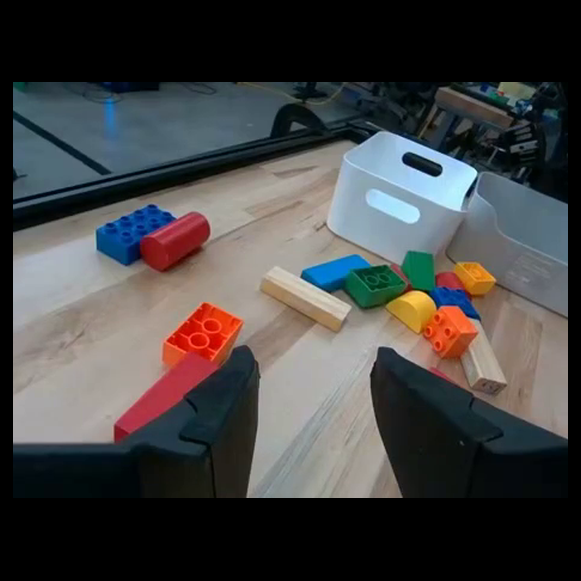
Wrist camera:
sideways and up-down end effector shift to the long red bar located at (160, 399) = Left by 7 centimeters, down by 6 centimeters.
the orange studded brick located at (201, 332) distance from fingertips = 16 centimeters.
